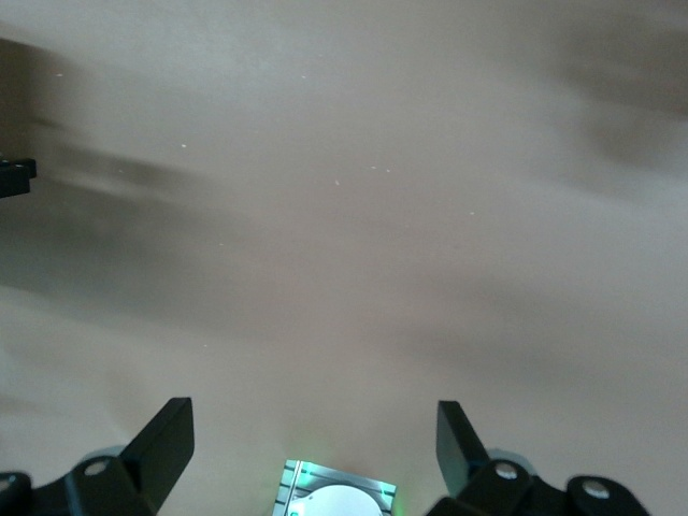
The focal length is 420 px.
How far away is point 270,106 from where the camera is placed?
560 millimetres

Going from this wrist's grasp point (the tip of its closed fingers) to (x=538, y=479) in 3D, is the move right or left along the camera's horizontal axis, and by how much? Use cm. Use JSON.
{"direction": "right", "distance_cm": 6.0}

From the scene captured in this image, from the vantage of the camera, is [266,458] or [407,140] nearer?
[407,140]

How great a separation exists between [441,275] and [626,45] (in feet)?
1.213

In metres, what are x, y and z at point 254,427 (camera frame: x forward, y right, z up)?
(0.701, -0.156, -0.283)

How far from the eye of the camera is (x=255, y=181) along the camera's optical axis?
1.930ft

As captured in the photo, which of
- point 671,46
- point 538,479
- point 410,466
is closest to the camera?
point 538,479

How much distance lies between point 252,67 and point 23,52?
0.315 meters

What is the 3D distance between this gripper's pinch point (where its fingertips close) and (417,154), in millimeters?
461

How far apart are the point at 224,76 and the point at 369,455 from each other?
0.628 m

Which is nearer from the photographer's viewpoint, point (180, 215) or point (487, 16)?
point (487, 16)

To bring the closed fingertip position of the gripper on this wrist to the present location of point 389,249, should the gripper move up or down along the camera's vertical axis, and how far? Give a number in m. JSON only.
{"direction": "up", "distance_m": 0.074}

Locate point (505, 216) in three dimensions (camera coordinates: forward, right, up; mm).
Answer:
(579, 222, 60)

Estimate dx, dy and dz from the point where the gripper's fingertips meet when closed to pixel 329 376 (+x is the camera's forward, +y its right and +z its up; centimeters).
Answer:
(50.1, -1.7, -12.7)

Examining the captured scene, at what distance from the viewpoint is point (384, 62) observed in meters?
0.535

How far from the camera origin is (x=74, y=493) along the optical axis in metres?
0.098

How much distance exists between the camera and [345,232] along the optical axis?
1.968ft

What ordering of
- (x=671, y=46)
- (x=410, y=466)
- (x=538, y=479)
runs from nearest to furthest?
(x=538, y=479), (x=671, y=46), (x=410, y=466)

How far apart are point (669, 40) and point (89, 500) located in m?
0.696

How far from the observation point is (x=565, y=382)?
2.104 feet

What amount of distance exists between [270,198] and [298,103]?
0.135 metres

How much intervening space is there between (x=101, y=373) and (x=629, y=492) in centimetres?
77.6

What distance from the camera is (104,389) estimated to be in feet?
2.298

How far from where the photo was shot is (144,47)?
1.801ft

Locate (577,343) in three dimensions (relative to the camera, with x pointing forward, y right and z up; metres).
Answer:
(0.623, 0.348, -0.126)

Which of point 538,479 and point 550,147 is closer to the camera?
point 538,479

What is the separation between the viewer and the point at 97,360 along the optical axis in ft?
2.249
